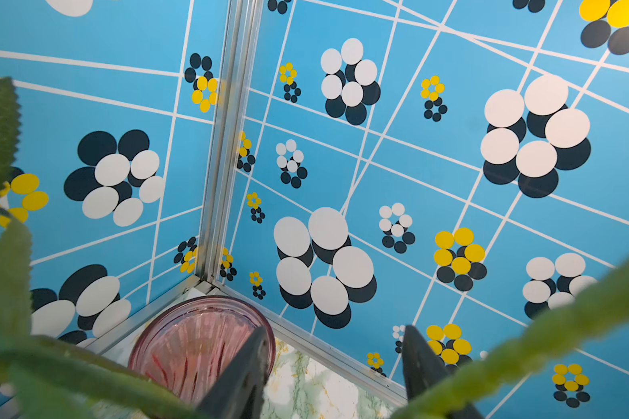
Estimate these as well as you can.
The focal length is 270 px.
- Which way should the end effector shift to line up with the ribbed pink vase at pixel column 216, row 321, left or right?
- left
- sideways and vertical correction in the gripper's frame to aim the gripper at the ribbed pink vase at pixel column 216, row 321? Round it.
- left by 4 in, then down by 5 in
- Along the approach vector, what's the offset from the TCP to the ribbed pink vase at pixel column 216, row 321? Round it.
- roughly 4 in
